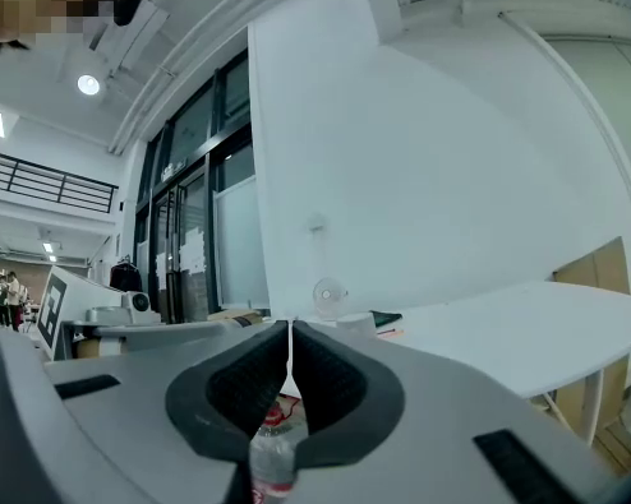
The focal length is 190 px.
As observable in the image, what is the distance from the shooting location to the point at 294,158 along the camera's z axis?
111.9 centimetres

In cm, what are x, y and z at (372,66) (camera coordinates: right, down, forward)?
(40.9, -116.2, 90.3)

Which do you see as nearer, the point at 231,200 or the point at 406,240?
the point at 406,240

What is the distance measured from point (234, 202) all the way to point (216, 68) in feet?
9.218

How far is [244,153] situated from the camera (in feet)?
5.993

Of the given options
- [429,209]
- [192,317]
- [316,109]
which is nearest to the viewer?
[429,209]

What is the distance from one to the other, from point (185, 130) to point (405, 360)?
3963mm

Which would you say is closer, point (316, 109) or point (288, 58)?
point (316, 109)

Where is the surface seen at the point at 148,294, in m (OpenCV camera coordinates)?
(-2.459, 0.715, 2.280)

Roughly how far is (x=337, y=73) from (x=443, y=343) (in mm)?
1545

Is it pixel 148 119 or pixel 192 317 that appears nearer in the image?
pixel 192 317

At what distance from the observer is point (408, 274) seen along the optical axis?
2.752 ft

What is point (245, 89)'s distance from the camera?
1971 millimetres

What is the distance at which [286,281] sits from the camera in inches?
43.65

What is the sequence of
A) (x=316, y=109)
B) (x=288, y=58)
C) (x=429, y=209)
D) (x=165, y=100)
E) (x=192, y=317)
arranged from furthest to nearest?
(x=165, y=100)
(x=192, y=317)
(x=288, y=58)
(x=316, y=109)
(x=429, y=209)

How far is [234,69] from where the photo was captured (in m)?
2.159

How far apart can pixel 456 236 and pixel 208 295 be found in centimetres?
195.2

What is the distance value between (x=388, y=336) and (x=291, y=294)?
2.213 ft

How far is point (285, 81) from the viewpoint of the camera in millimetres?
1185

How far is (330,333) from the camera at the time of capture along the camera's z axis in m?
0.107

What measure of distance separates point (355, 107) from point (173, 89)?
378.2 cm

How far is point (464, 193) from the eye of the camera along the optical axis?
0.741 meters

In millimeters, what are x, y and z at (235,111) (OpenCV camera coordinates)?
(-1022, -1847, 2001)
